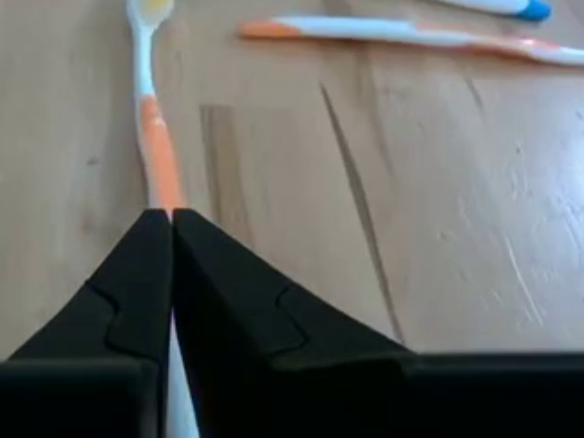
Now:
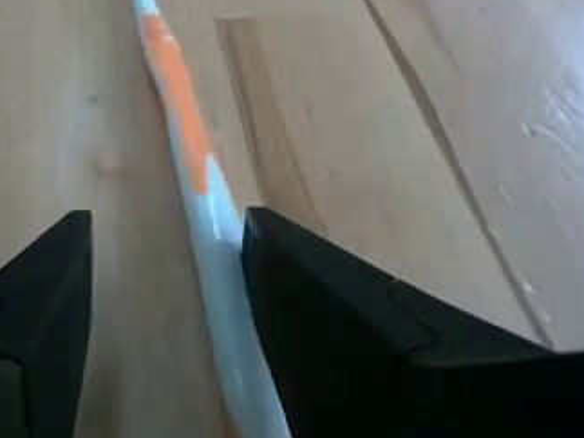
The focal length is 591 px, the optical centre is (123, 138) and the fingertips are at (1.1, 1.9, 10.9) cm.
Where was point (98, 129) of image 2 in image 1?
[93, 189]
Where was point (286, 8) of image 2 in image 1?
[260, 101]
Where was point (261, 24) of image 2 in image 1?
[237, 114]
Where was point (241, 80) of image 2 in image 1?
[214, 163]
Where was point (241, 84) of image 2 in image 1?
[214, 167]
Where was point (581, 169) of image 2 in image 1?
[474, 270]
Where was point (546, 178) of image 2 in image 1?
[447, 276]
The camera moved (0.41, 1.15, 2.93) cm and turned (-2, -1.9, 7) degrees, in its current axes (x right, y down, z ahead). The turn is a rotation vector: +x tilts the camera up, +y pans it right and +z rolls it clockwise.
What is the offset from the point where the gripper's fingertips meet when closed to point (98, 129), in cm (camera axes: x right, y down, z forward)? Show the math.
Same point in image 1: (93, 189)
Lens distortion: small
With the camera's turn undone = (93, 189) rotated by (2, 1.9, -7) degrees = (118, 170)
Parallax in y = 170 − 129 = 41 px
Pixels from centre = 170 − 138 = 32 px
Depth = (focal length × move down − pixels from centre × move ahead) / parallax = (591 × 1.15 − 32 × 2.93) / 41 = (679.65 − 93.76) / 41 = 585.89 / 41 = 14.3 cm
Right of the camera = (x − centre x) × depth / focal length = (98 − 123) × 14.3 / 591 = -0.6 cm
Down from the camera = (y − centre y) × depth / focal length = (129 − 138) × 14.3 / 591 = -0.2 cm
From the fingertips = (right, down, depth) − fingertips = (-0.6, -0.2, 14.3) − (1.1, 1.9, 10.9) = (-1.7, -2.1, 3.4) cm
Would the fingertips close on that exact spot? no
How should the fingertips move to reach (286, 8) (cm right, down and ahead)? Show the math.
Same point in image 1: (260, 101)
Lens distortion: small
With the camera's turn undone = (260, 101) rotated by (2, 1.9, -7) degrees = (274, 62)
Parallax in y = 62 − 8 = 54 px
Pixels from centre = 62 − 138 = -76 px
Depth = (focal length × move down − pixels from centre × move ahead) / parallax = (591 × 1.15 − (-76) × 2.93) / 54 = (679.65 − (-222.68)) / 54 = 902.33 / 54 = 16.7 cm
Right of the camera = (x − centre x) × depth / focal length = (286 − 123) × 16.7 / 591 = 4.6 cm
Down from the camera = (y − centre y) × depth / focal length = (8 − 138) × 16.7 / 591 = -3.7 cm
From the fingertips = (right, down, depth) − fingertips = (4.6, -3.7, 16.7) − (1.1, 1.9, 10.9) = (3.5, -5.6, 5.8) cm
Would the fingertips close on that exact spot? no
